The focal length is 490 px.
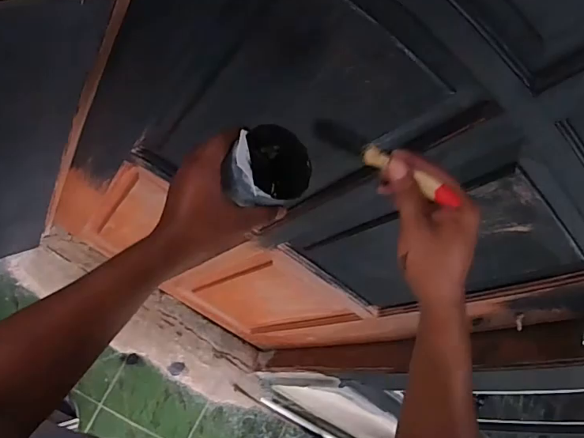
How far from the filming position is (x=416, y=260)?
16.12 inches

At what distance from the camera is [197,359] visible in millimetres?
1455

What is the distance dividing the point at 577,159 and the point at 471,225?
0.198m

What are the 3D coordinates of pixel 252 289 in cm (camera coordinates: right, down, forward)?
(-9.8, 17.3, 119.8)

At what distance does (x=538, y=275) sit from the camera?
0.699 m

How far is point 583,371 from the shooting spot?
0.818m

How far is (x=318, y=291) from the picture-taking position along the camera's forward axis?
1.049 meters

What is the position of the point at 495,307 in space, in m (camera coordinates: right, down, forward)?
(0.352, 0.137, 0.769)

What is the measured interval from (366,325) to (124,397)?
77.6 centimetres

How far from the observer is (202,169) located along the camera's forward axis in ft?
1.627

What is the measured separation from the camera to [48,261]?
4.224 ft

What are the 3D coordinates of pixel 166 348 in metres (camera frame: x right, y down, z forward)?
(-0.378, 0.395, 1.420)

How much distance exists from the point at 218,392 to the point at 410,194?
1.254 meters

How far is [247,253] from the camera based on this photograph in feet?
3.372

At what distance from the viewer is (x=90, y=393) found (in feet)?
4.117
